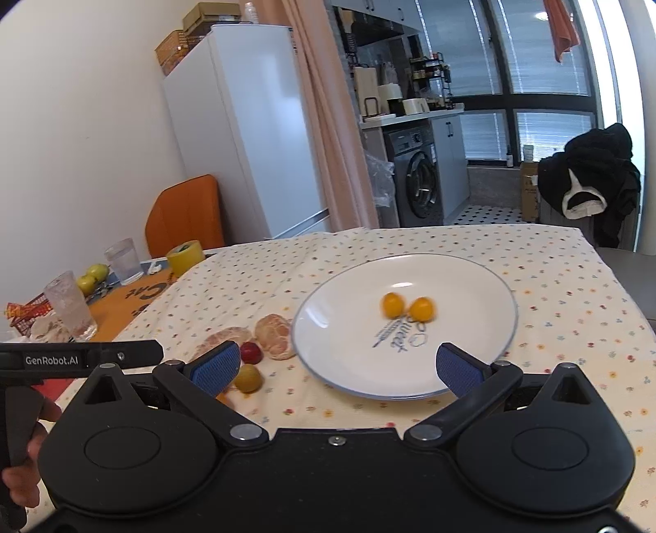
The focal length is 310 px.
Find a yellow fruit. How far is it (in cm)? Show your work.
Position in the image: (392, 306)
Opposite edges: (392, 292), (392, 318)
Size in pixels = 318 − 292 = 26 px
True size ≈ 2.7 cm
Depth = focal length × true size / size in pixels = 310 × 2.7 / 26 = 32.2 cm
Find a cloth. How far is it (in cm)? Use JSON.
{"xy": [577, 315], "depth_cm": 24.0}
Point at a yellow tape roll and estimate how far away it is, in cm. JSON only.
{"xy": [187, 254], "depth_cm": 57.9}
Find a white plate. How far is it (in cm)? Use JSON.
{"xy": [370, 356], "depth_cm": 27.5}
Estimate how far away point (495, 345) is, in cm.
21.4
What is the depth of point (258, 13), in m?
0.988
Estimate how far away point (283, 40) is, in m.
0.986
